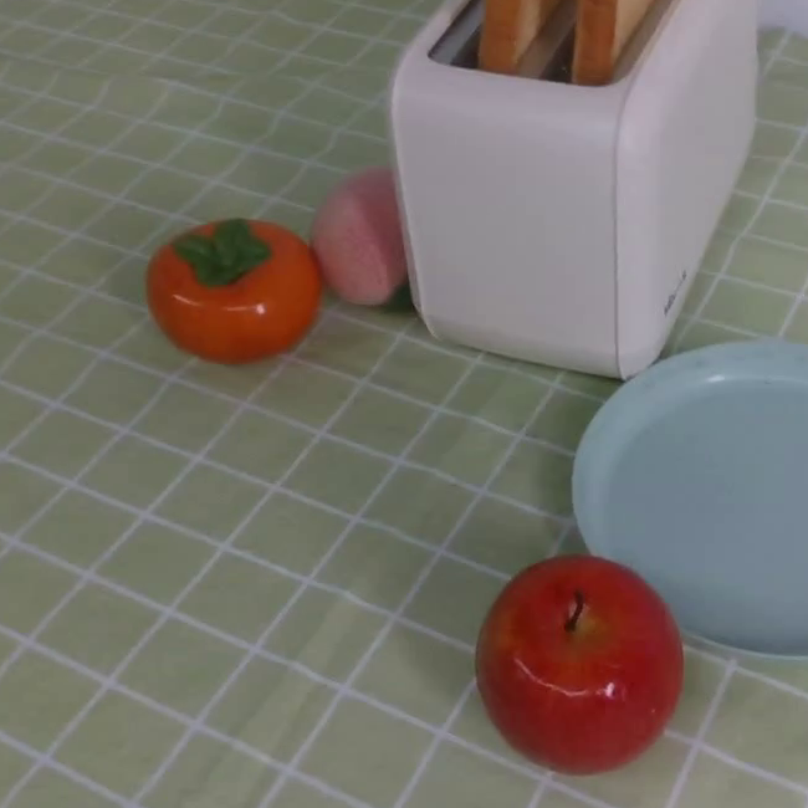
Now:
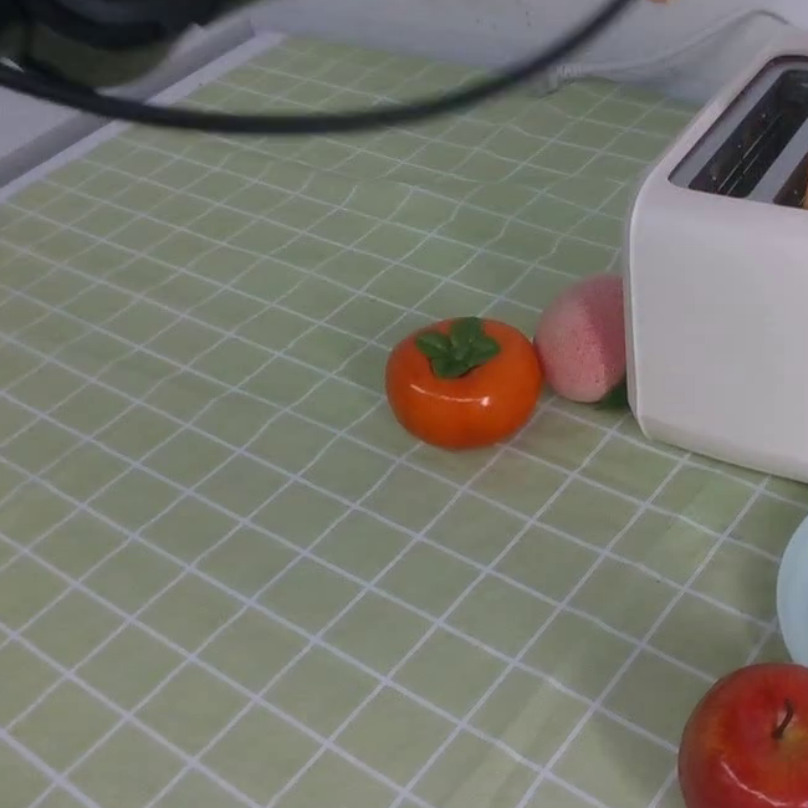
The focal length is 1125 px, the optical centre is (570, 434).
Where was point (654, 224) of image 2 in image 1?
[415, 104]
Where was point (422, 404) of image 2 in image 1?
[189, 316]
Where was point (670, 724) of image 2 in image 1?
[470, 627]
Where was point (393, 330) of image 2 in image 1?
[156, 238]
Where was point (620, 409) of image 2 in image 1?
[407, 311]
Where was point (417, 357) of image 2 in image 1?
[178, 264]
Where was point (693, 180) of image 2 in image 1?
[455, 57]
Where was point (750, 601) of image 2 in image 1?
[548, 498]
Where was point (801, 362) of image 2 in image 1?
[581, 250]
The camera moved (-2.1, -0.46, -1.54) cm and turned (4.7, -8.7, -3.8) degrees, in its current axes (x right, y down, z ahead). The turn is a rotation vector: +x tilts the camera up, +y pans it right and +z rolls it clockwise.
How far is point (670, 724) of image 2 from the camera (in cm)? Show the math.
Match in image 1: (470, 627)
Lens distortion: small
With the camera's turn undone = (470, 627) rotated by (-4.7, 8.7, 3.8) degrees = (625, 721)
Parallax in x = 625 - 670 = -45 px
Pixels from centre = 625 - 570 = 55 px
Depth = (focal length * move right - pixels from centre * move ahead) / parallax = (1125 * (-2.1) - 55 * (-1.54)) / (-45) = (-2362.5 - (-84.7)) / (-45) = -2277.8 / (-45) = 50.6 cm
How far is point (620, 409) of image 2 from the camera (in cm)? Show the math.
Match in image 1: (407, 311)
Lens distortion: small
With the camera's turn undone = (407, 311) rotated by (-4.7, 8.7, 3.8) degrees = (585, 400)
Parallax in x = 585 - 620 = -35 px
Pixels from centre = 585 - 570 = 15 px
Depth = (focal length * move right - pixels from centre * move ahead) / parallax = (1125 * (-2.1) - 15 * (-1.54)) / (-35) = (-2362.5 - (-23.1)) / (-35) = -2339.4 / (-35) = 66.8 cm
